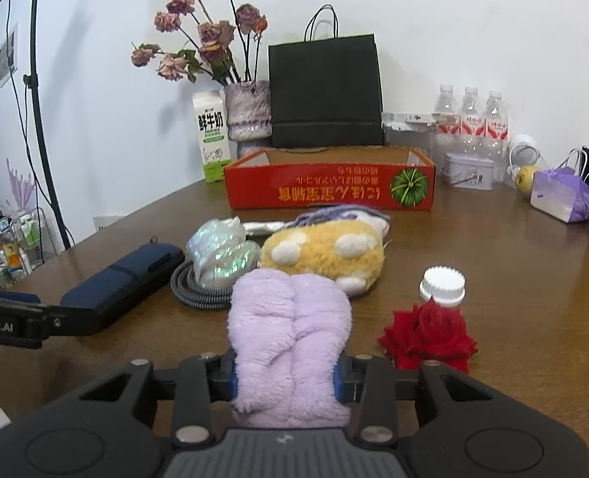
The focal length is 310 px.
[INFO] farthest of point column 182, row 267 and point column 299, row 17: point column 299, row 17
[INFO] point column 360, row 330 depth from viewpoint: 8.6 in
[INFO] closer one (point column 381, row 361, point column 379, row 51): point column 381, row 361
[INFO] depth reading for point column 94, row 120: 40.5 in
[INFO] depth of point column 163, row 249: 12.1 in
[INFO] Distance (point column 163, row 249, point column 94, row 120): 43.8 in
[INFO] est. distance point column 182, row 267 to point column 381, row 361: 9.6 in
